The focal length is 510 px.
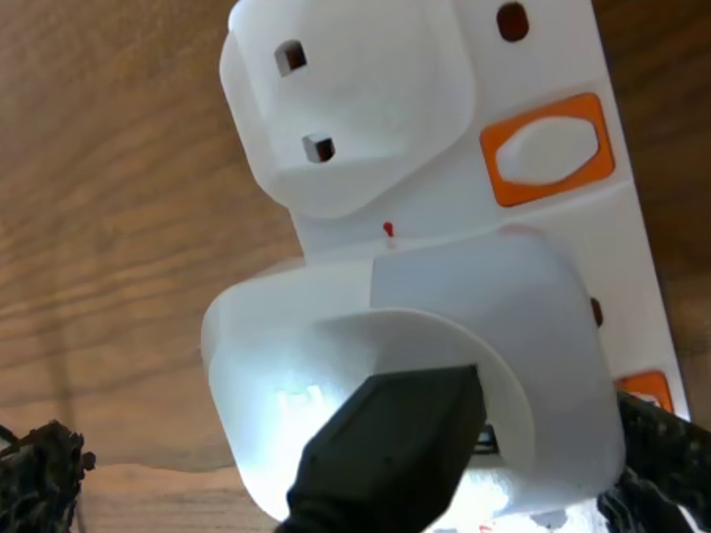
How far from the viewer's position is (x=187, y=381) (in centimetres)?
16.9

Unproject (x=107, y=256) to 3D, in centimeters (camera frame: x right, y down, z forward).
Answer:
(-8.4, -0.4, 16.6)

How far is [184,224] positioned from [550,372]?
0.116m

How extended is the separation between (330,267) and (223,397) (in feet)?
0.099

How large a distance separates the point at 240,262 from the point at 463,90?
84 mm

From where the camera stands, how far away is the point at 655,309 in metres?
0.102

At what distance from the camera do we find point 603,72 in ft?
0.310

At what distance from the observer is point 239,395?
0.087m

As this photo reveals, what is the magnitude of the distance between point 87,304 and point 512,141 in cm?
15.3

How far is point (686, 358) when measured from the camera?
4.71 inches

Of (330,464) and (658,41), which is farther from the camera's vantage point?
(658,41)

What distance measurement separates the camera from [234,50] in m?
0.103

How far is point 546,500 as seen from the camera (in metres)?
0.078

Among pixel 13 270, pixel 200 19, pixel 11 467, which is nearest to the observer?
pixel 11 467

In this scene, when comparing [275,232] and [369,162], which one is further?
[275,232]

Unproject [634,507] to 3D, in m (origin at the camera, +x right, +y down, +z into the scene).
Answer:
(0.045, 0.039, 0.086)

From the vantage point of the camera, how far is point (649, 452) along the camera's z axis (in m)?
0.079
